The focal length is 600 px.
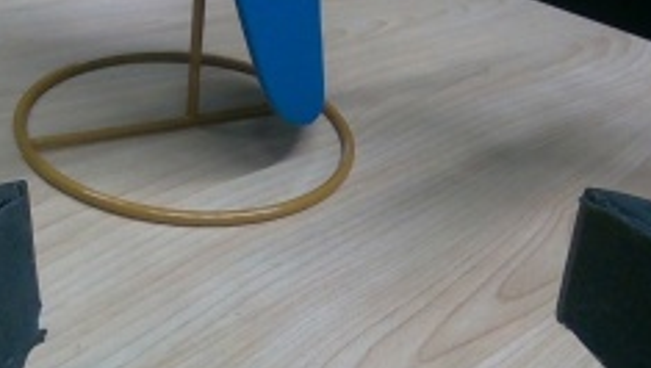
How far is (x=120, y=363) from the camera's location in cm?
16.3

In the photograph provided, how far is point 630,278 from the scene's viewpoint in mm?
82

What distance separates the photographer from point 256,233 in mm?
225

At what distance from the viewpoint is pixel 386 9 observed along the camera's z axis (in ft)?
1.665

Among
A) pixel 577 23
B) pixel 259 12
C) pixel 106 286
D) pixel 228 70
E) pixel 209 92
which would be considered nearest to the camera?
pixel 106 286

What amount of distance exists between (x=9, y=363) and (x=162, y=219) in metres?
0.141

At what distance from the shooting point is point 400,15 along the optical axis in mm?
505

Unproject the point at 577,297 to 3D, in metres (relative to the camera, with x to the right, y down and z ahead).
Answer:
(0.036, 0.017, 0.093)

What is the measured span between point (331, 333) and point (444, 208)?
98 millimetres

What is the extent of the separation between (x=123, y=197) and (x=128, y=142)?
43 millimetres

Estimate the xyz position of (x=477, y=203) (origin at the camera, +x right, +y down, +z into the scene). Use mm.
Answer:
(66, 9, 278)

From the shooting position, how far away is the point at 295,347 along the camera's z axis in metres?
0.183

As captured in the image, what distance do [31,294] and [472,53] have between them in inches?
16.12

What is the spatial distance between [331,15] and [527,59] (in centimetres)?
14.9

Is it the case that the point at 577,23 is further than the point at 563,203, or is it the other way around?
the point at 577,23

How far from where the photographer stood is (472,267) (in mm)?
236

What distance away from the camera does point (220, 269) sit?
0.671 feet

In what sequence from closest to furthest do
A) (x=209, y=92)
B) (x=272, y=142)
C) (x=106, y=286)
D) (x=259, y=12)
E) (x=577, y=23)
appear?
(x=106, y=286)
(x=259, y=12)
(x=272, y=142)
(x=209, y=92)
(x=577, y=23)

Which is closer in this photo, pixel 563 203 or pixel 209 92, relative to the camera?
pixel 563 203

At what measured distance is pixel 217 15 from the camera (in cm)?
42.5

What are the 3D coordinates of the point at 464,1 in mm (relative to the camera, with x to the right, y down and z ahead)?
(125, -169, 578)

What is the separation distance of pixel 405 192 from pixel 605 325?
18.7 cm

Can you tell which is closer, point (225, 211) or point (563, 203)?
point (225, 211)
